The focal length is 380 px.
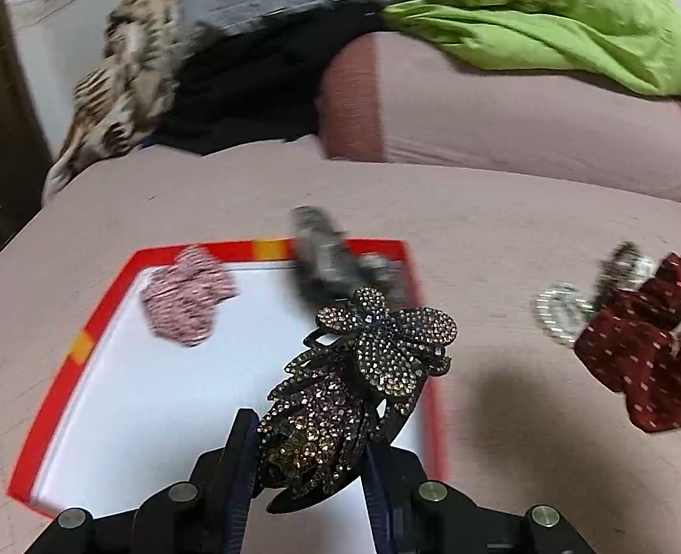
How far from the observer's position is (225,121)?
622 millimetres

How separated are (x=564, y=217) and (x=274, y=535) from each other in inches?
18.44

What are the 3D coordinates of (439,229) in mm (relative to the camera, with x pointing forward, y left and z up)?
(404, -108, 54)

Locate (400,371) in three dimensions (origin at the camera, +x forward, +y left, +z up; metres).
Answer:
(0.105, -0.017, -0.026)

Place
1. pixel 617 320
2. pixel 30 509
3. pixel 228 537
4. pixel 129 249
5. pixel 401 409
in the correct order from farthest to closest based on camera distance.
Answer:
pixel 129 249
pixel 30 509
pixel 617 320
pixel 401 409
pixel 228 537

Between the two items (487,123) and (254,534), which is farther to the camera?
(487,123)

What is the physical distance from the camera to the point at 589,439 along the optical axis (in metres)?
0.201

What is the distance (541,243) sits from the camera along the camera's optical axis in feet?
1.248

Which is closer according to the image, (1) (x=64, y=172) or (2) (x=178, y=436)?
(2) (x=178, y=436)

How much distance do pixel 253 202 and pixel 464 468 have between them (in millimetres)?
389

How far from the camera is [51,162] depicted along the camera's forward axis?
0.857 meters

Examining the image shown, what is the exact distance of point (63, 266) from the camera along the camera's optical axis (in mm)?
395

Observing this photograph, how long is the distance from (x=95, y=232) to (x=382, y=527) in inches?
21.00

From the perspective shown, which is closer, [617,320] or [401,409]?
[401,409]

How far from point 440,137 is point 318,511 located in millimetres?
549

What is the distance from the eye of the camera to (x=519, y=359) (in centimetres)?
26.2

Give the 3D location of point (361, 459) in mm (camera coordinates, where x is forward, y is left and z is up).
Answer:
(98, -7, -51)

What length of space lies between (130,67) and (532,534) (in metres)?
0.818

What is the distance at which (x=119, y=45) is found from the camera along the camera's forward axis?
0.574 meters

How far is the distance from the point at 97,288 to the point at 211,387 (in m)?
0.217

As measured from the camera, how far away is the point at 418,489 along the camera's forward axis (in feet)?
0.246

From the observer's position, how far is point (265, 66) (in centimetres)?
58.9

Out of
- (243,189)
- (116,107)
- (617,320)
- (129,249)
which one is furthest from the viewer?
(116,107)
